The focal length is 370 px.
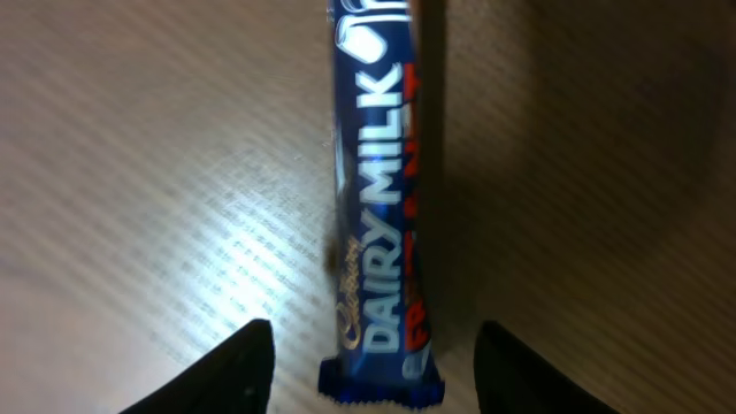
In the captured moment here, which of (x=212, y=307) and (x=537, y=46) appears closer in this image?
(x=537, y=46)

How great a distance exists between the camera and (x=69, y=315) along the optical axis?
13.3cm

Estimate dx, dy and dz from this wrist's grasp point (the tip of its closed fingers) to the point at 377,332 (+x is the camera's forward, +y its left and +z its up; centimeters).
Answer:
(0.5, -0.3, 0.0)

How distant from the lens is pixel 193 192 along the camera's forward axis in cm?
12.2

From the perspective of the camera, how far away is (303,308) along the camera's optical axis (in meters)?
0.127

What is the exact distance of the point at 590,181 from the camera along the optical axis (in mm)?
115

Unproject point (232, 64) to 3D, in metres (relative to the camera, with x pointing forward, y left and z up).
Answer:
(0.114, 0.042, 0.044)

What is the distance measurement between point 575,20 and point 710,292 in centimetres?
9.7

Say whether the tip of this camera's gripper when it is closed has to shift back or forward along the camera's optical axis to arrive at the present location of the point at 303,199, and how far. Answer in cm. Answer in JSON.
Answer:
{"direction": "forward", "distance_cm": 2.5}

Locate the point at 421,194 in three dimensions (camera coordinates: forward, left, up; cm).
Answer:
(11.8, -1.6, 0.4)

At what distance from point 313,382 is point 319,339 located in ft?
0.056

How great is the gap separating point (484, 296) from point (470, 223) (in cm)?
2.5

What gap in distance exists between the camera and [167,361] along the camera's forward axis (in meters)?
0.134

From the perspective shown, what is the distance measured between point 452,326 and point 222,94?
0.106m

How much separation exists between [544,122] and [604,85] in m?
0.020

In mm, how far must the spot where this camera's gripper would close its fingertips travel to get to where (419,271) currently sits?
22

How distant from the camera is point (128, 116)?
0.118 meters

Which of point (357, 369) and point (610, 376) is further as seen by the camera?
point (610, 376)

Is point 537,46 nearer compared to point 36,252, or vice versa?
point 537,46

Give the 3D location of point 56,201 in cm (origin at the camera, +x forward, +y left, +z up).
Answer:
(12.5, 10.6, 0.2)

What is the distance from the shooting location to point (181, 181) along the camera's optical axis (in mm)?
121

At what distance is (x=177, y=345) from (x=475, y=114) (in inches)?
5.06

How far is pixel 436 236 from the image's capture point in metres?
0.120

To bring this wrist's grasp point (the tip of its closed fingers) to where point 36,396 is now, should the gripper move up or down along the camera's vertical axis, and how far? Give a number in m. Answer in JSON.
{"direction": "down", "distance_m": 0.037}

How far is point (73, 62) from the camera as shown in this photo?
0.116m
